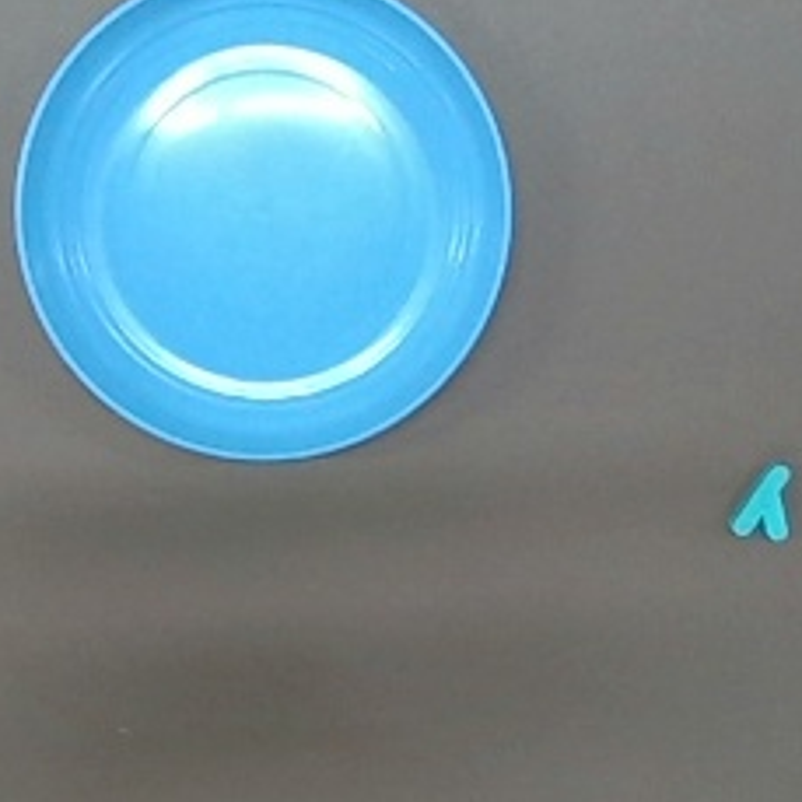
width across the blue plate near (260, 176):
20 centimetres
